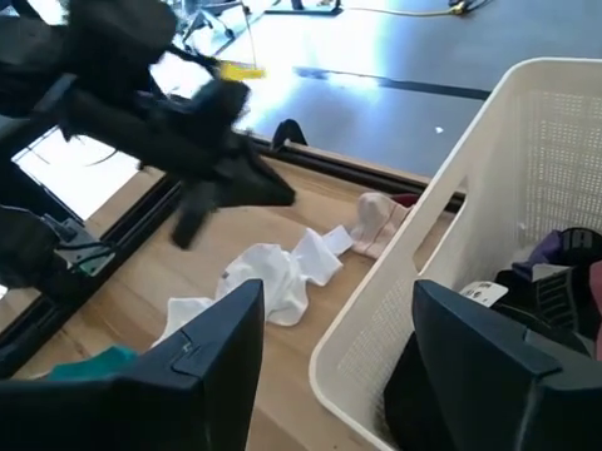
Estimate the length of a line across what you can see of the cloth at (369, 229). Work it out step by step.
True size: about 8.4 cm
Edges: (357, 252), (388, 197)
Apparent size = sqrt((388 - 357)^2 + (252 - 197)^2) = 63 px
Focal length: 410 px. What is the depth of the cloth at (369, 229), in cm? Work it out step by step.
Distance from the camera = focal length * true size / apparent size = 410 * 8.4 / 63 = 54.7 cm
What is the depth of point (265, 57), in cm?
296.7
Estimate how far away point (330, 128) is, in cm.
216.9
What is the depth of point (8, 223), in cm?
51.7
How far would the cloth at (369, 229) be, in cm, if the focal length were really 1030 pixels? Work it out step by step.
Distance from the camera = focal length * true size / apparent size = 1030 * 8.4 / 63 = 137.3 cm
